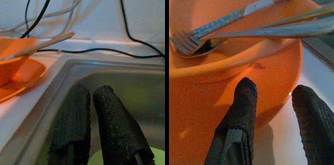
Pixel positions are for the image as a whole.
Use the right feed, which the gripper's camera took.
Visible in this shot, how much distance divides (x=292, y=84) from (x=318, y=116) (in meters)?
0.066

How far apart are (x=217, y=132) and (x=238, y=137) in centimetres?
1.0

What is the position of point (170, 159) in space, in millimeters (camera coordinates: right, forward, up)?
(-48, 91, -45)

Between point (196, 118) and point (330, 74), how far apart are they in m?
0.139

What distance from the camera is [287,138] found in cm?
10.7

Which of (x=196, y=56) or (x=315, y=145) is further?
(x=196, y=56)

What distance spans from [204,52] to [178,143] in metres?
0.100

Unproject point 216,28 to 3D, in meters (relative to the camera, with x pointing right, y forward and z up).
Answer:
(-0.038, 0.168, 0.060)

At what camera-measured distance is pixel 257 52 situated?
3.14 inches

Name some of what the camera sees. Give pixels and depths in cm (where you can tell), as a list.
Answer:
- fork (199, 34): 16.9 cm
- orange plate (279, 80)

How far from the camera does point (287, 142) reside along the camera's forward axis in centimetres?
10.5

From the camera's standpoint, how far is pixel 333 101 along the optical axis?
133 mm

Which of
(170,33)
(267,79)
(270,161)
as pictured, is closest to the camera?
(270,161)

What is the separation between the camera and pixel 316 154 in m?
0.062

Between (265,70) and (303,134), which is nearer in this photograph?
(303,134)

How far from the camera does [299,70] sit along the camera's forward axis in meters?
0.140

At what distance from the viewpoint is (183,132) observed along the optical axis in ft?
0.345

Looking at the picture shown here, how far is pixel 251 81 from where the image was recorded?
0.096m
